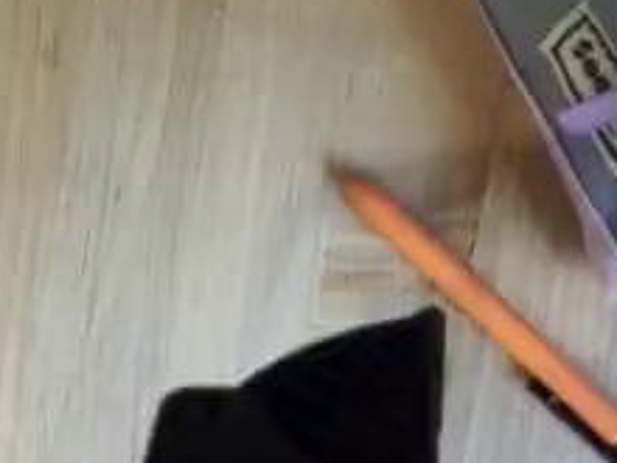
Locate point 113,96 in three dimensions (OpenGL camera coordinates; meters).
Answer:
(-0.061, 0.043, -0.344)

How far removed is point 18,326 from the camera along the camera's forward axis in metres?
0.35

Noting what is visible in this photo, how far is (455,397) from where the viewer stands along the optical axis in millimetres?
311

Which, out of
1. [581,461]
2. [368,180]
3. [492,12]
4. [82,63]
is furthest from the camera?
[82,63]

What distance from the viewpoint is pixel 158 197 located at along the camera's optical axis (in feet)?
1.11

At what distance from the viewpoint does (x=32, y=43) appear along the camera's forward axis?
35.2 centimetres

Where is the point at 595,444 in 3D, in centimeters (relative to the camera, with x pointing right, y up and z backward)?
(8.5, -6.3, -29.3)

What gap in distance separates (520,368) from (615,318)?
0.03 m

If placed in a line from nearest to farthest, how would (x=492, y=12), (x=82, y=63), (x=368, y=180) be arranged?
(x=492, y=12)
(x=368, y=180)
(x=82, y=63)

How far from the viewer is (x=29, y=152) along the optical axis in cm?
35.2

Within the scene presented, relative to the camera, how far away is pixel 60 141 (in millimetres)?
349

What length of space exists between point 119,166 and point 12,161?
3.7cm

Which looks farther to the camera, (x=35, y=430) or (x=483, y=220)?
(x=35, y=430)

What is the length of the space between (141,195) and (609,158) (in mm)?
155

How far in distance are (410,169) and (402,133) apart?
0.01 metres

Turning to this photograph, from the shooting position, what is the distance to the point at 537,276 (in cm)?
30.5

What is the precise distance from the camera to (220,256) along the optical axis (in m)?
0.33

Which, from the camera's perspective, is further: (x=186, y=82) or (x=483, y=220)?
(x=186, y=82)

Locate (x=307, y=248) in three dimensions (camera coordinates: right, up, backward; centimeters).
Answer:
(0.0, -0.5, -32.5)

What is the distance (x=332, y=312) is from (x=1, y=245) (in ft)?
0.37

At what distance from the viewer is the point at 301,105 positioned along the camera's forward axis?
1.071 ft

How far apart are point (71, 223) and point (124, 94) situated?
4.5cm

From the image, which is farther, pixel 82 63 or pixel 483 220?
pixel 82 63
